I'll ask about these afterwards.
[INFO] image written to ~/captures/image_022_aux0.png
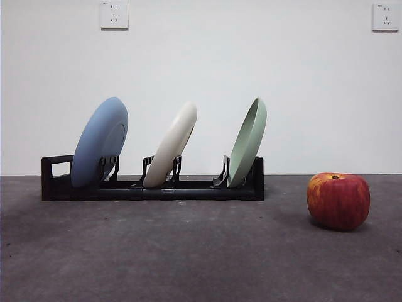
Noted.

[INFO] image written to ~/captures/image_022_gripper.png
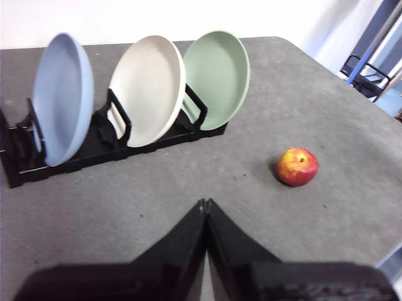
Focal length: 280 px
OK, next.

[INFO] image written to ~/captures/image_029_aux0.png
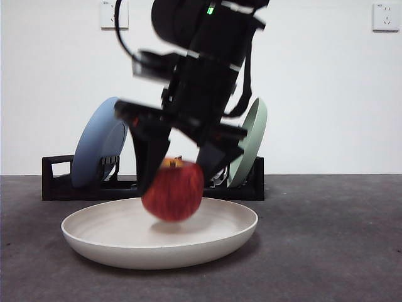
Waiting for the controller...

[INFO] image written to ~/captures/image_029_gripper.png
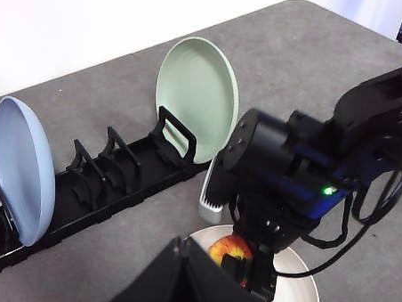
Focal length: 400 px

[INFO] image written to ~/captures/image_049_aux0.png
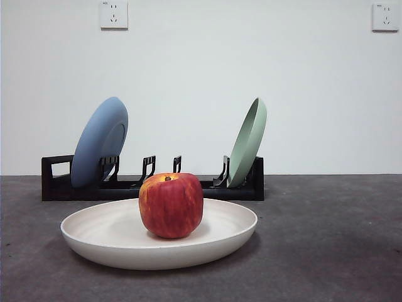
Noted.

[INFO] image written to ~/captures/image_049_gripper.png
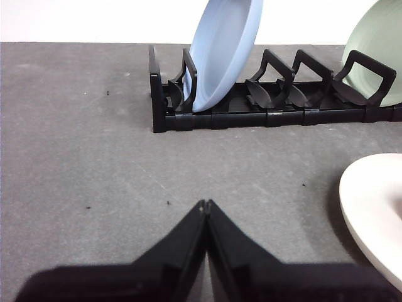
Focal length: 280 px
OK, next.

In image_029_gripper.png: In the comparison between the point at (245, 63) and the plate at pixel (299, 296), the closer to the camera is the plate at pixel (299, 296).
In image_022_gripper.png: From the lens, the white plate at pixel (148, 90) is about 21.2 inches away.
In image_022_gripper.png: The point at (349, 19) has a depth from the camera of 52.3 inches.
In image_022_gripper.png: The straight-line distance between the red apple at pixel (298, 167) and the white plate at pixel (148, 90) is 12.4 inches.
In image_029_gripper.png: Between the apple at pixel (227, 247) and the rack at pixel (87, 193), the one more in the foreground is the apple.
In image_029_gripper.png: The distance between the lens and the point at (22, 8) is 29.6 inches.
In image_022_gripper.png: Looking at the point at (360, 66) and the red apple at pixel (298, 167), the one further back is the point at (360, 66).
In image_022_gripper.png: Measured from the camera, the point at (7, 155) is 15.2 inches away.
